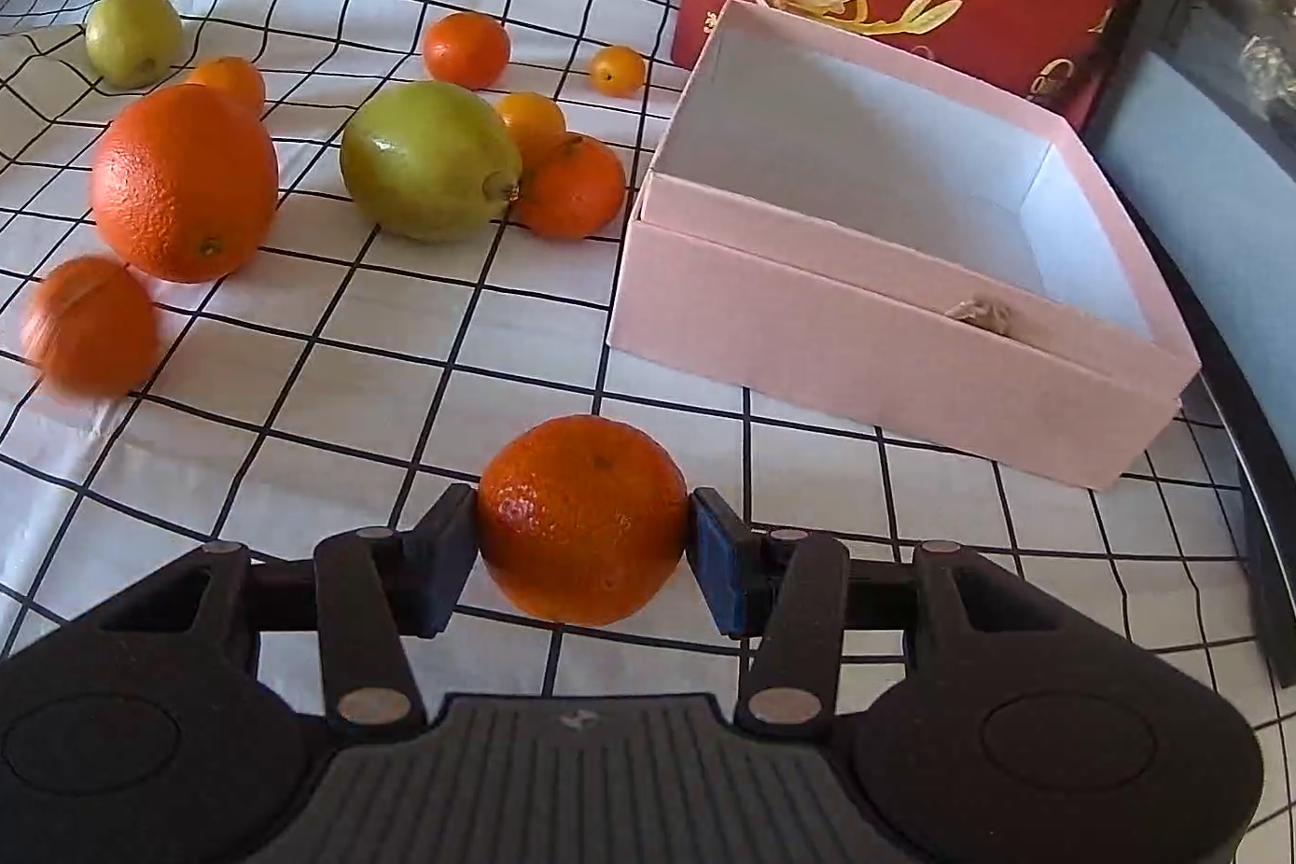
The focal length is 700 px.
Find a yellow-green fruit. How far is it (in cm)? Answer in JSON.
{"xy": [132, 35], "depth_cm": 31.2}
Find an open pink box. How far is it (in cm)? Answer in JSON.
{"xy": [898, 352], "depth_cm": 19.8}
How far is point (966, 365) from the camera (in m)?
0.193
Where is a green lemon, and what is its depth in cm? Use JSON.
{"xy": [427, 162], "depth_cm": 22.1}
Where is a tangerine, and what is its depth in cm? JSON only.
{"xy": [581, 516], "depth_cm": 12.1}
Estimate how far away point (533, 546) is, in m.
0.121
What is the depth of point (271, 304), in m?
0.231
